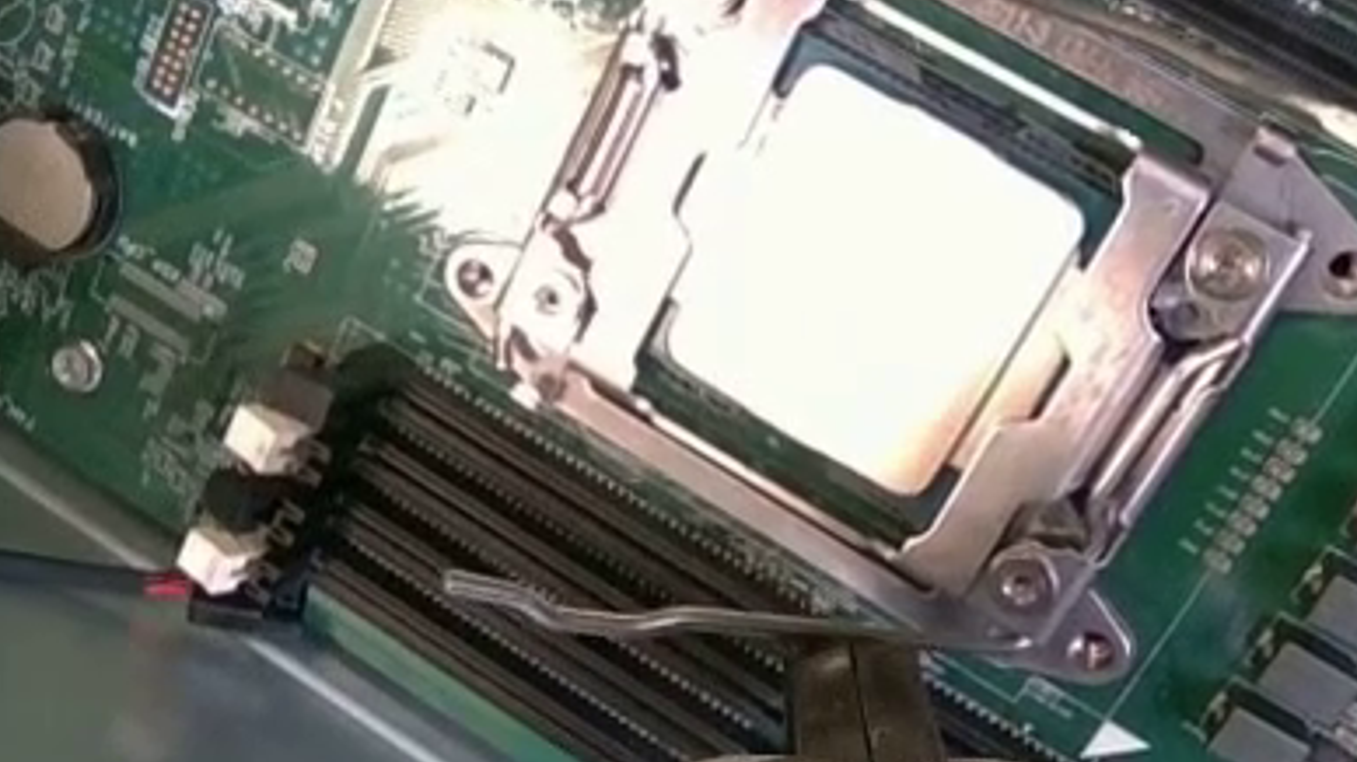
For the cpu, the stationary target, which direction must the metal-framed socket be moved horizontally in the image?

left

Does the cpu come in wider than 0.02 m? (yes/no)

yes

